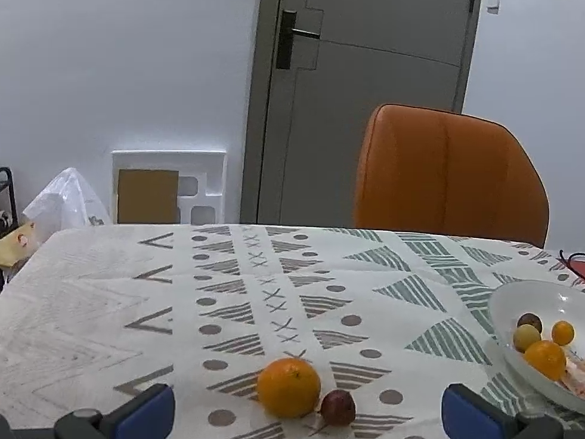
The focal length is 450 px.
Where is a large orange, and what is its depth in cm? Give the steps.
Position in the image: (287, 387)
Edge pixels: (256, 387), (320, 387)
Apparent size = 320 − 256 = 64 px
True size ≈ 4.2 cm
Distance from the camera = focal length × true size / apparent size = 450 × 4.2 / 64 = 29.5 cm
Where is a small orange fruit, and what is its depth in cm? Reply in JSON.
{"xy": [542, 355], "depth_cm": 32.4}
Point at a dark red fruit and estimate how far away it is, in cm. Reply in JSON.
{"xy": [337, 408], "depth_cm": 28.0}
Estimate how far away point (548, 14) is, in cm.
110.5
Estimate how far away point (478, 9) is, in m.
1.491
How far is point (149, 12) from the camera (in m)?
1.328
